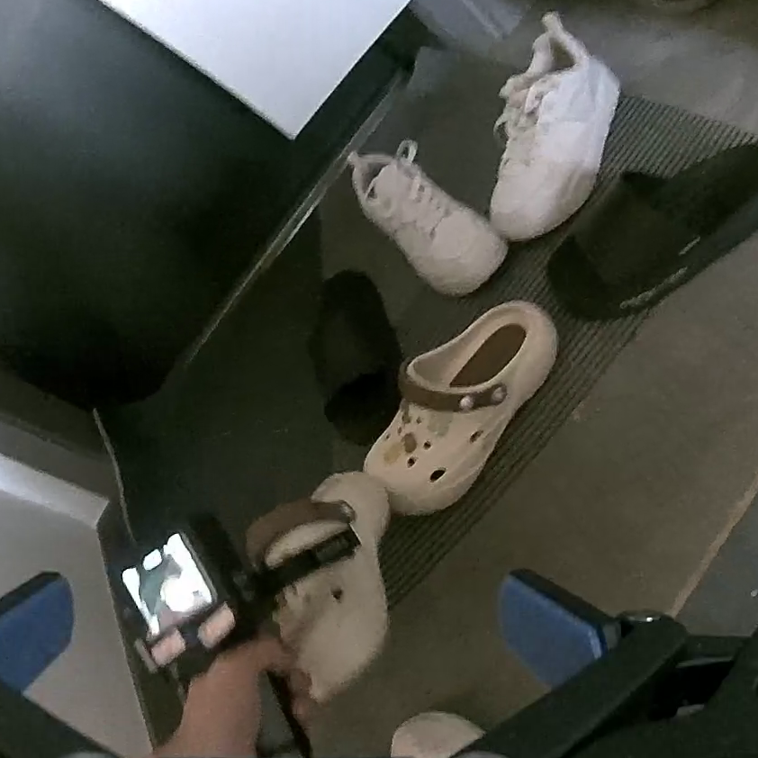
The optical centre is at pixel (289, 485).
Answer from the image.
Assuming the axes x right, y down, z forward, what is the location of the black slide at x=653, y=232 in millimeters relative to the camera?

340, -178, 539

Where is the white sneaker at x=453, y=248 located with respect to the camera? Answer as x, y, z in millimeters, with axes x right, y down, z forward.

191, -203, 741

Provide the 3D position vector of the white shoe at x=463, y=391 in the camera's frame, axes x right, y down, z forward, in millimeters.

164, -31, 613

